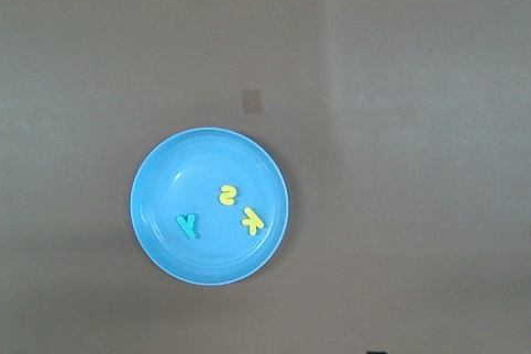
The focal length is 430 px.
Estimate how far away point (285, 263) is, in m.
0.559
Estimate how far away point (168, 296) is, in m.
0.567
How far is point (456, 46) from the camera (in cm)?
52.9
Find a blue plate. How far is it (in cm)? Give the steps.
Pixel: (208, 206)
Opposite edges: (130, 206), (289, 206)
Size in the image = 289 - 130 = 159 px
True size ≈ 19.9 cm
Depth = focal length × true size / size in the image = 430 × 19.9 / 159 = 53.8 cm
